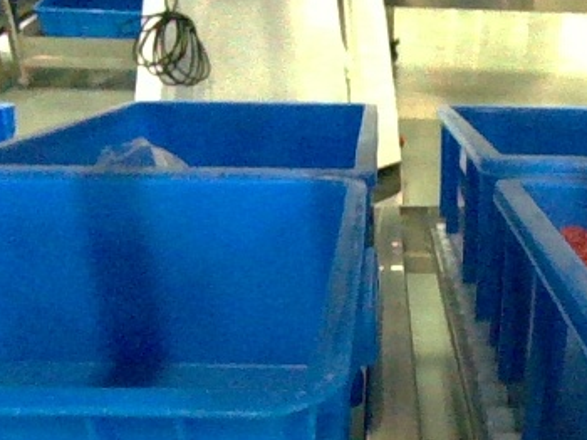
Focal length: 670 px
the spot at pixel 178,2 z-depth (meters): 1.339
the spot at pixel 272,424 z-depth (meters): 0.209
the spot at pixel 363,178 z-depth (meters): 0.537
